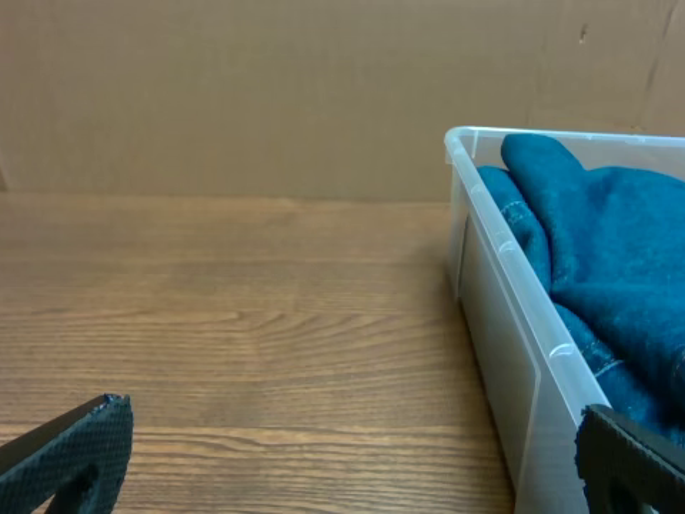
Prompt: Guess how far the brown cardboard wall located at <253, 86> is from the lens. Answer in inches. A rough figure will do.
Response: 22

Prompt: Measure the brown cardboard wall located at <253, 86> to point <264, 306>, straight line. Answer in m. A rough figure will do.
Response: 0.29

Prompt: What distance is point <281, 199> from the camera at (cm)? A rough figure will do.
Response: 62

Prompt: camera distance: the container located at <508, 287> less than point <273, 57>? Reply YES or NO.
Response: YES

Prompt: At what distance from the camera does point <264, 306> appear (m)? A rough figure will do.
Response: 0.41

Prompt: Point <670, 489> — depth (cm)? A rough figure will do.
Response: 7

